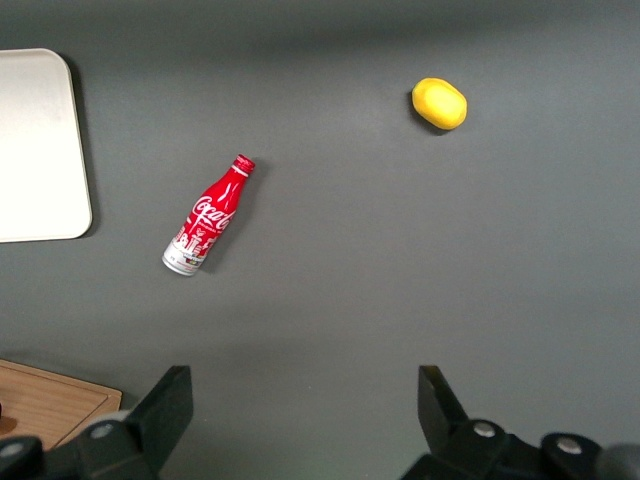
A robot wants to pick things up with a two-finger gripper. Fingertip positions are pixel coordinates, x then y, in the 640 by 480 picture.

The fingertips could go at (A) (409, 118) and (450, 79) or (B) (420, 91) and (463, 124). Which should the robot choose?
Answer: A

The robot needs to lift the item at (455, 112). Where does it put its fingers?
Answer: [[422, 127], [452, 82]]

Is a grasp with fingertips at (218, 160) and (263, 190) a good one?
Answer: No

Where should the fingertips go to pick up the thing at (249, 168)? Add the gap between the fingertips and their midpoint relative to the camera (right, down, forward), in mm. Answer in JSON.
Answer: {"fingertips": [[192, 200], [234, 228]], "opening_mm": 72, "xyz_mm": [-161, -38, 561]}

